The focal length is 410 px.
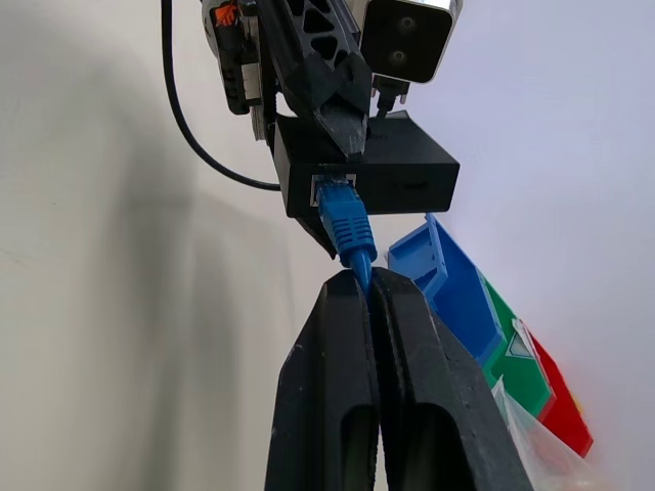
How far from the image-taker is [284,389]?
64 millimetres

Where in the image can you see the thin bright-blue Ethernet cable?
(344,221)

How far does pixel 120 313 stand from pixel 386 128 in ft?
0.496

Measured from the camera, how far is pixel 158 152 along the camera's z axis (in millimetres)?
290

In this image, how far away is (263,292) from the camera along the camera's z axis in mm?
296

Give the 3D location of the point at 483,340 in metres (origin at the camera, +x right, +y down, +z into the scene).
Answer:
(0.186, 0.110, 0.464)

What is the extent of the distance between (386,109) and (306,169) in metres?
0.111

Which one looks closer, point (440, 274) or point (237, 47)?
point (237, 47)

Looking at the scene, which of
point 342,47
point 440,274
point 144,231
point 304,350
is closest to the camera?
point 304,350

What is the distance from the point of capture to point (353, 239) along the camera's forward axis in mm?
97

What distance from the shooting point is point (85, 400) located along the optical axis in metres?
0.161

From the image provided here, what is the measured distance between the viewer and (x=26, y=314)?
0.162m

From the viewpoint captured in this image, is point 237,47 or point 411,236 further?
point 411,236

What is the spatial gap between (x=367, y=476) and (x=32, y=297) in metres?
0.168

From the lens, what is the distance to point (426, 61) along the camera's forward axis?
18.3 centimetres

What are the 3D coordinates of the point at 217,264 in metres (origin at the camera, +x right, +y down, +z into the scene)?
(-0.071, 0.013, 0.273)

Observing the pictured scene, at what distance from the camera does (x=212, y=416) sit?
0.202 meters

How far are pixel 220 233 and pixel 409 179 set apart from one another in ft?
0.625
